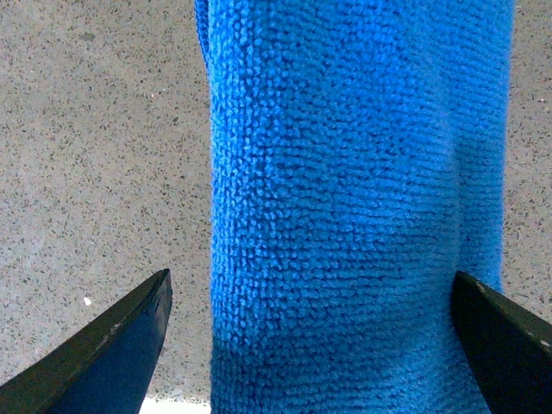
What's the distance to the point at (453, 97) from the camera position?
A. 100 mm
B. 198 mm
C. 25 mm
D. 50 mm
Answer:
A. 100 mm
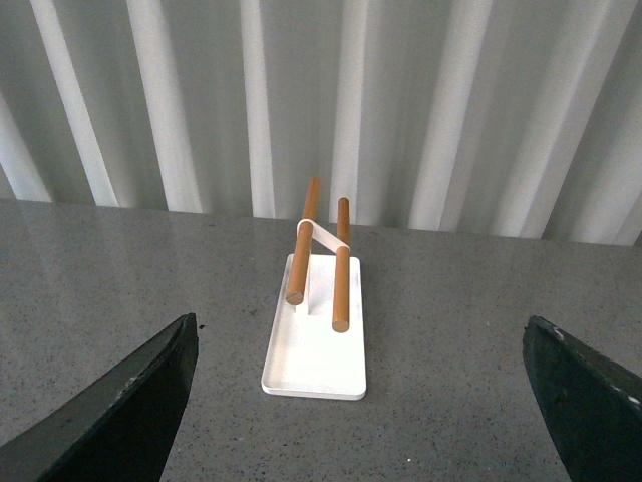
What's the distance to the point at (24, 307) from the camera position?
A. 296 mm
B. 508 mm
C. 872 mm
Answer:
B. 508 mm
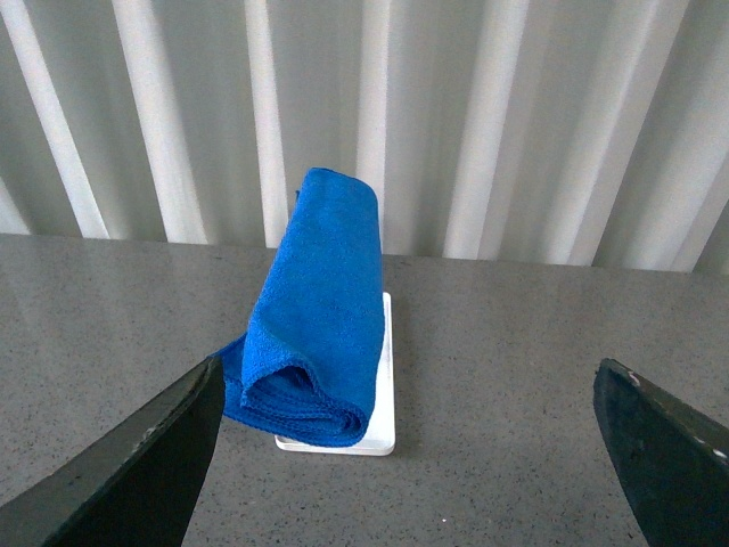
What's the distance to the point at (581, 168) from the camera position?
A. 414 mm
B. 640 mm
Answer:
B. 640 mm
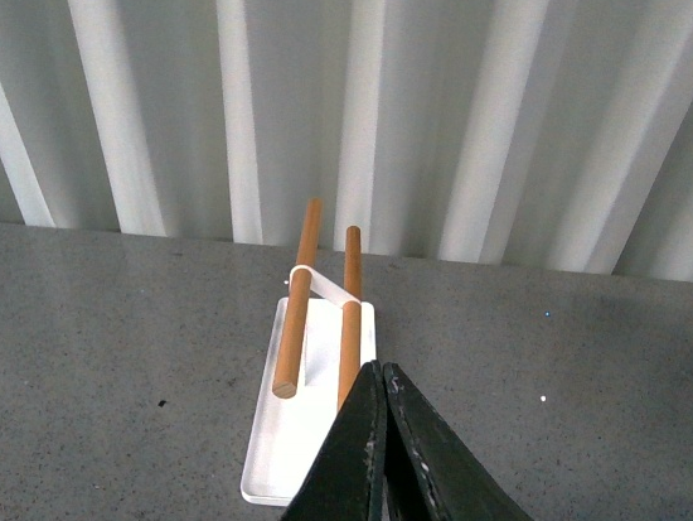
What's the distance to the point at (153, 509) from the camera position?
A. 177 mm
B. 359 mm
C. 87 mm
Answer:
B. 359 mm
